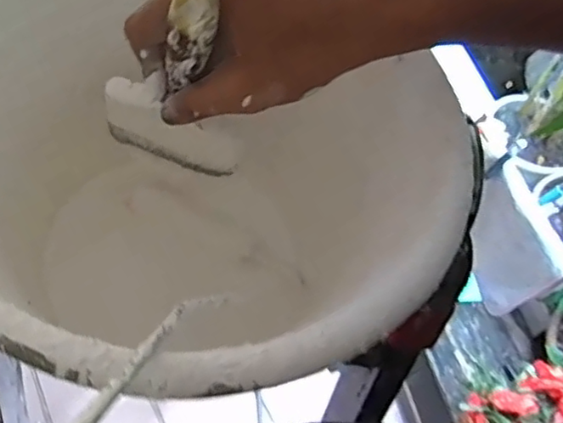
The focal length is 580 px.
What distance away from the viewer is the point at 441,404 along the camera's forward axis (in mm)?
2161

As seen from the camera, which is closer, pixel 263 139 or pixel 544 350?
pixel 263 139

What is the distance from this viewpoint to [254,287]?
1.623 ft

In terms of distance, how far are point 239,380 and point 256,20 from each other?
162 millimetres

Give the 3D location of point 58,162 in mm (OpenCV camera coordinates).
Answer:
(-185, -40, 455)

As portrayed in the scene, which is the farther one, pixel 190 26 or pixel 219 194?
pixel 219 194

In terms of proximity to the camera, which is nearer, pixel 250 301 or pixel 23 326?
pixel 23 326

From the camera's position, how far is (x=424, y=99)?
35.6 centimetres

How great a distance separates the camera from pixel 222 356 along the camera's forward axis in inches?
9.23

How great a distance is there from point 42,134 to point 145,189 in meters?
0.119

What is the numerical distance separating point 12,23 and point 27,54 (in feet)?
0.082

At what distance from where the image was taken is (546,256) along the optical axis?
157.5 cm

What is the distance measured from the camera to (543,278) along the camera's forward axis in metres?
1.603

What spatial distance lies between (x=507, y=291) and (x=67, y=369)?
1628 mm

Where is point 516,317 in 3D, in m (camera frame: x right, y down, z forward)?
(0.811, 0.366, 2.311)

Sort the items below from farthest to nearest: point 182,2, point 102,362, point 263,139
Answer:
point 263,139
point 182,2
point 102,362

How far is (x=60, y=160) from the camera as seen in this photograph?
45.4 cm

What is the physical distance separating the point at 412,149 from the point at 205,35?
156 mm

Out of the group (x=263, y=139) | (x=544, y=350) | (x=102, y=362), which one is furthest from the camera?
(x=544, y=350)

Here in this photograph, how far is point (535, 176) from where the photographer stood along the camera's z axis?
2381 mm

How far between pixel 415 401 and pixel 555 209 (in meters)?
0.840

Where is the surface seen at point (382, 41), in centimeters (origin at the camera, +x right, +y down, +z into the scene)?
(4.5, -8.0, 27.9)

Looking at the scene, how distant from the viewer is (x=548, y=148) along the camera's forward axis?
239.1cm
